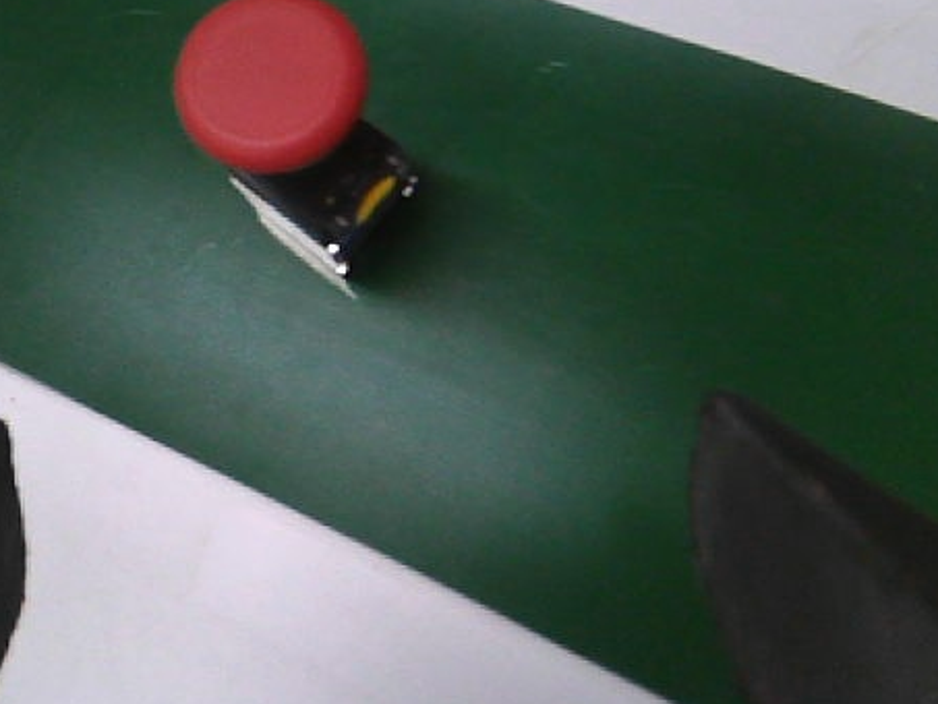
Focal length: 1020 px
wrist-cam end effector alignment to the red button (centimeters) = left 2; up 3
